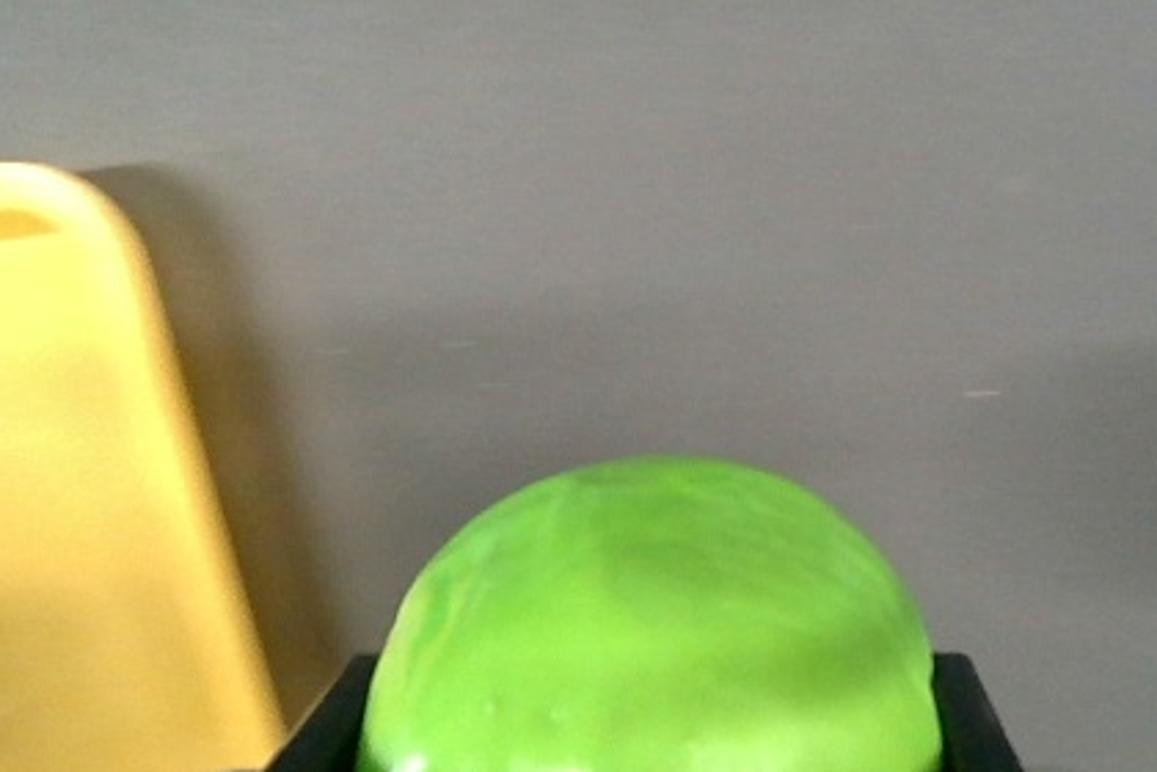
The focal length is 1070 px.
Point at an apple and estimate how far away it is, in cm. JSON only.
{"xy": [648, 729], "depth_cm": 12.0}
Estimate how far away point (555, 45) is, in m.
0.314
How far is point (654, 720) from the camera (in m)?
0.121
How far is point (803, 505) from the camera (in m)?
0.154
